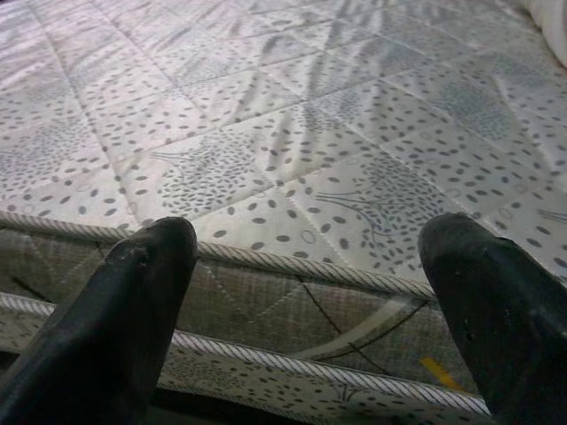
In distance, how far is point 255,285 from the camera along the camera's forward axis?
22.3 cm

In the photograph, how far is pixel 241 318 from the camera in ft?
0.76

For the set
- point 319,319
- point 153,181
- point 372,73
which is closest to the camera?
point 319,319

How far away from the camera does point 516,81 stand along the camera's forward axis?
0.41 metres

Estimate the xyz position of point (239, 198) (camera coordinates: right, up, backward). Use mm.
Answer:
(-33, 10, -262)

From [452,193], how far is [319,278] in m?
0.12

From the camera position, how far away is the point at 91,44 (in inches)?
19.41

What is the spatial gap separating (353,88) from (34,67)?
0.38 m

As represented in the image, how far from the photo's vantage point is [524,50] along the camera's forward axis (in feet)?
1.54

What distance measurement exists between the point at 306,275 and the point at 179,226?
134mm

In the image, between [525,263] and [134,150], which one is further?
[134,150]

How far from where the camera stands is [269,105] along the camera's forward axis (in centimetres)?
35.9

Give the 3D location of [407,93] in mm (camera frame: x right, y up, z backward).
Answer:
(128, 125, -378)

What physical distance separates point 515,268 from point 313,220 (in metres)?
0.18

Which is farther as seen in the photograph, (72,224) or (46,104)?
(46,104)

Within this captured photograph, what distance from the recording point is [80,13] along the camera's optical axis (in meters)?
0.59

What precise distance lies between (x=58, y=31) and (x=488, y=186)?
1.997ft

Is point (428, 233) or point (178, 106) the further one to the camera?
point (178, 106)

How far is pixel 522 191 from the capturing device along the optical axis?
0.27m

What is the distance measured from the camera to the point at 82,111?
0.36m

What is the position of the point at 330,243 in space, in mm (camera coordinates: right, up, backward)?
(29, -20, -232)

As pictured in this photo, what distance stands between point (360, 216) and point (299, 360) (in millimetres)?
104

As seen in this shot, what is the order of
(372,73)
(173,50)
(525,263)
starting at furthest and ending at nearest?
(173,50), (372,73), (525,263)
